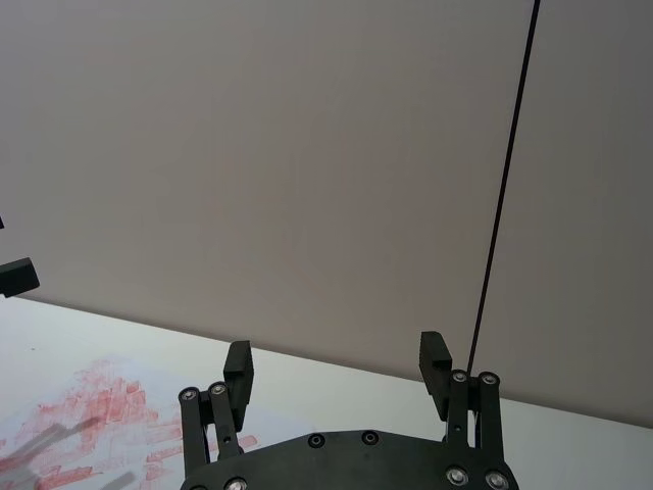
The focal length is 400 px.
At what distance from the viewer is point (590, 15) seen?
281 millimetres

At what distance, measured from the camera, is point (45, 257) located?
1.877ft

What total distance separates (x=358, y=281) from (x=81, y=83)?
1.229ft

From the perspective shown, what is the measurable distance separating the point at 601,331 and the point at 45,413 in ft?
1.81

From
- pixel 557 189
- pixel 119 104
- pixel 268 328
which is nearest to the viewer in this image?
pixel 557 189

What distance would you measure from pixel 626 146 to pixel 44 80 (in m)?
0.58

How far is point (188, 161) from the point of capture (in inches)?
17.23

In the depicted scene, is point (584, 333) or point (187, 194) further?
point (187, 194)

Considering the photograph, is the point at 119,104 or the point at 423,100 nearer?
the point at 423,100

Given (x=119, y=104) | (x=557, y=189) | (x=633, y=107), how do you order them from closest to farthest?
(x=633, y=107) → (x=557, y=189) → (x=119, y=104)

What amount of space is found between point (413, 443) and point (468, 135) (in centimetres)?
29.4

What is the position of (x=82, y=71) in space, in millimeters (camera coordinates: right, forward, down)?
(-263, 432, -189)

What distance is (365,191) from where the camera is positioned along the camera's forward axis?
1.271 feet

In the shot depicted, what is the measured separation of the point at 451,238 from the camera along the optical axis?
1.245 feet

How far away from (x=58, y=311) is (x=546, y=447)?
0.62 metres

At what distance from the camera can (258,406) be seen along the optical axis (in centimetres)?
42.2

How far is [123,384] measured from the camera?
1.458ft

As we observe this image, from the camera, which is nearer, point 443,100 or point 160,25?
point 443,100

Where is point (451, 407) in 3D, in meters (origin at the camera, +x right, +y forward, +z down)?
(0.042, 0.131, 0.053)

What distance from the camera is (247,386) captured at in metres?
0.15

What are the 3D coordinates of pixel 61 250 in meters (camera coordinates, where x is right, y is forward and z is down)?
(-0.367, 0.557, 0.007)

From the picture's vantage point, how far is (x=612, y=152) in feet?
1.02

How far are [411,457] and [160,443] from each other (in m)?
0.36
